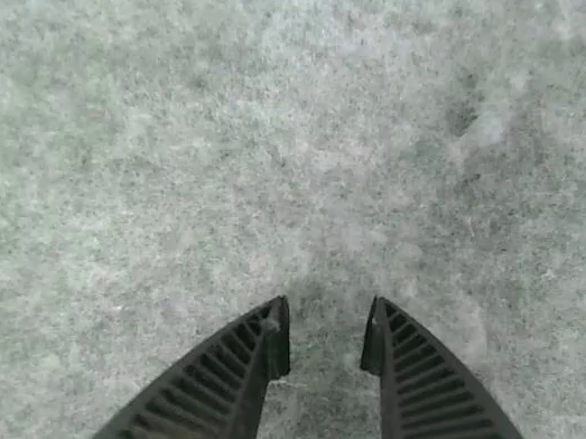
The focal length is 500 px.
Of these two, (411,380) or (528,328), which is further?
(528,328)

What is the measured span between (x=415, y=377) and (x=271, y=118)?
0.262 ft

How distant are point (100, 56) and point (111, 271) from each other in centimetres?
5.7

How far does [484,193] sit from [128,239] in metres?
0.10

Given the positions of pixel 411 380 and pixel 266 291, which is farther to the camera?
pixel 266 291

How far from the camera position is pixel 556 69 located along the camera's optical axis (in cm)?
14.8

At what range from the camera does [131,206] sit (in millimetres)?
135

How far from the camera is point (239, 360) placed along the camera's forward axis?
0.10 meters

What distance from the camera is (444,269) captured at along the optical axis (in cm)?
13.8

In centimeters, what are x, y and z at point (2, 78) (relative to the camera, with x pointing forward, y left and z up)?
(13.7, 7.4, 3.6)

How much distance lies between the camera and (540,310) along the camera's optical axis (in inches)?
5.45

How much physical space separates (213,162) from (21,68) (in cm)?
5.4

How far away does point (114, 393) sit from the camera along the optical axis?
0.13m

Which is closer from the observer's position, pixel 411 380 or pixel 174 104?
pixel 411 380

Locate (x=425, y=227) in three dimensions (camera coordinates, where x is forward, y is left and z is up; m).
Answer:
(0.139, -0.037, -0.002)

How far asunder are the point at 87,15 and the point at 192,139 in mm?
43

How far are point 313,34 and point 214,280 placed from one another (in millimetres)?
74

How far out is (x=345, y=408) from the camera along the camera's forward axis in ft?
0.43

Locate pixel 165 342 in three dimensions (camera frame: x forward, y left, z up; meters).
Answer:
(0.131, 0.033, -0.031)

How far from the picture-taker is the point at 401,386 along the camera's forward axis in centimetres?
9.3

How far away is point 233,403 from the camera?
93 millimetres
